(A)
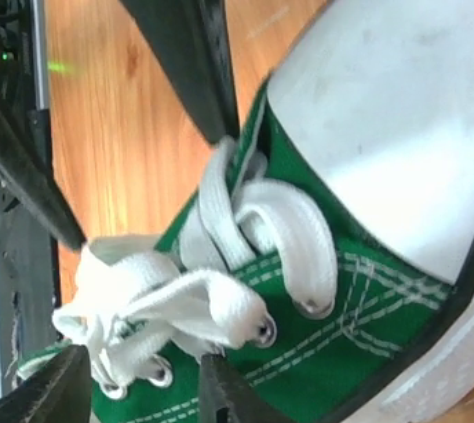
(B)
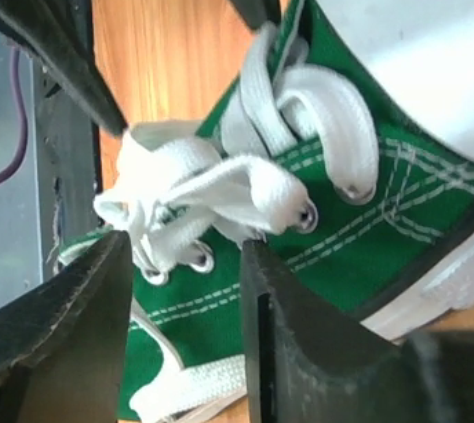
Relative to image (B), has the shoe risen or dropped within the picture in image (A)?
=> Dropped
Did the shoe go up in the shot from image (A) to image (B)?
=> Yes
